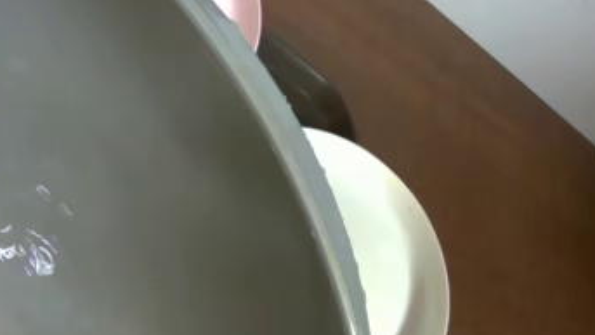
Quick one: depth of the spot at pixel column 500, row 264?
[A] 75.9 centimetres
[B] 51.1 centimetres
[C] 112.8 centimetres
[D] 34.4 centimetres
[B] 51.1 centimetres
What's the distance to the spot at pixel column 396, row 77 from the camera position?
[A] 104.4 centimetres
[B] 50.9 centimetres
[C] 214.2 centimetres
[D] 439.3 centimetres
[B] 50.9 centimetres
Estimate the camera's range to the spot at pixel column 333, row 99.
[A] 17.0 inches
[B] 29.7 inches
[A] 17.0 inches
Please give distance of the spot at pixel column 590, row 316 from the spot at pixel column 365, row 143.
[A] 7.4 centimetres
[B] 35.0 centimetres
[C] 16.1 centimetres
[B] 35.0 centimetres
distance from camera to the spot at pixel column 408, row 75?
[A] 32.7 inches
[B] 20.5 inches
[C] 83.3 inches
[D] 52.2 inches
[B] 20.5 inches
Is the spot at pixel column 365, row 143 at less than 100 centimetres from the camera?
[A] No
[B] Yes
[B] Yes
